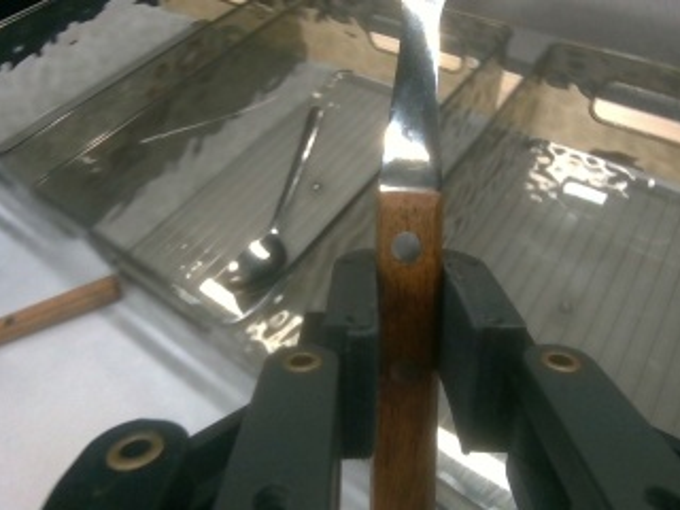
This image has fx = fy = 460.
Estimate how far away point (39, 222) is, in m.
0.326
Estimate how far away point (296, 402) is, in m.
0.060
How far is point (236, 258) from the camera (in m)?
0.294
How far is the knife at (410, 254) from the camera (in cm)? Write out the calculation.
Actual size ≈ 1.3 cm
Edge pixels: (376, 254), (440, 255)
Size in pixels = √((440 − 376)² + (255 − 254)²) = 64 px
Depth = focal length × actual size ÷ size in pixels = 460 × 1.3 ÷ 64 = 9.3 cm
